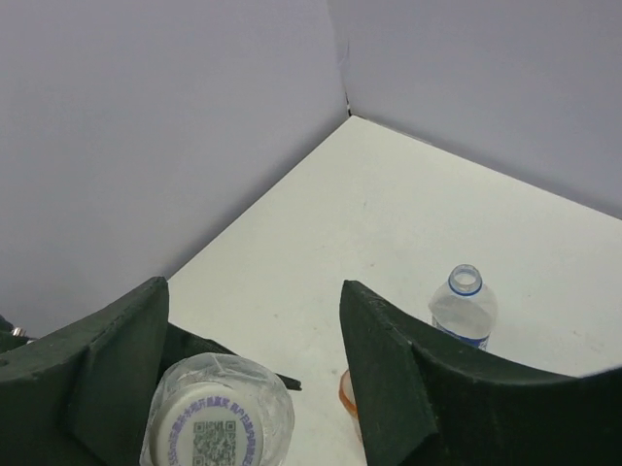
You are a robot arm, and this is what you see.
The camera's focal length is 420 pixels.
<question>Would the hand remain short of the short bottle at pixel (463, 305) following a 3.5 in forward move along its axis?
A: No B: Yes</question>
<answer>B</answer>
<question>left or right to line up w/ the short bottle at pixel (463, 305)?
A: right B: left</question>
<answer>A</answer>
